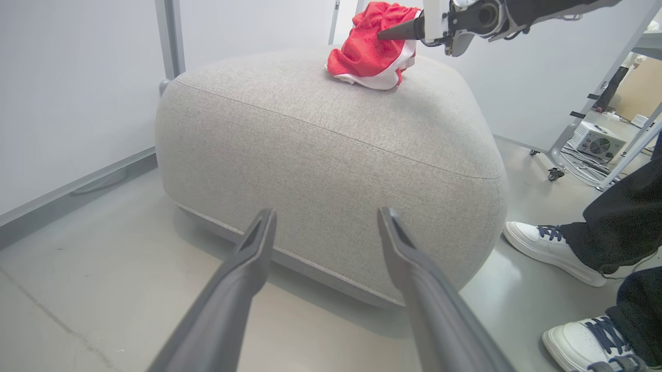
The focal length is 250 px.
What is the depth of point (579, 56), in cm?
96.7
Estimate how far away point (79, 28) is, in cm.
42.2
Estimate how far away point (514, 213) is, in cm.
83.7
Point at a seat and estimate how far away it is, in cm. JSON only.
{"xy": [331, 150], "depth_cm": 30.7}
